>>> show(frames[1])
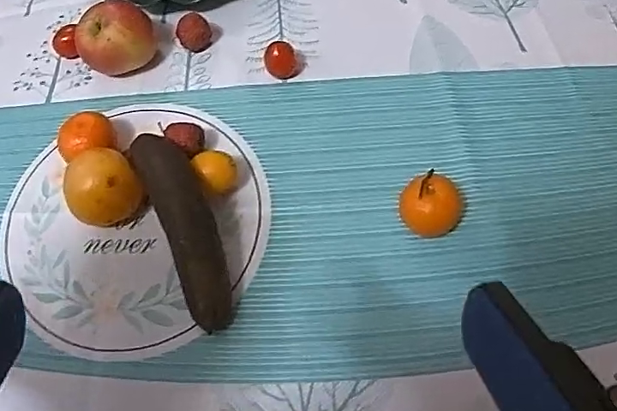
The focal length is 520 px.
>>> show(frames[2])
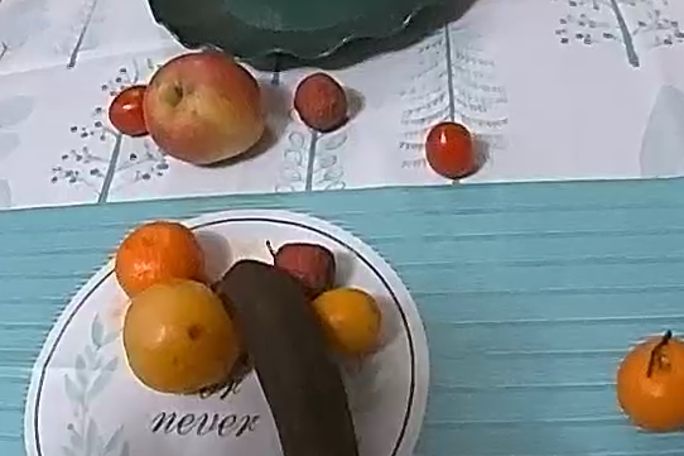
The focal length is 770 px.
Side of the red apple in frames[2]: left.
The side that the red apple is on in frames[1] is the left.
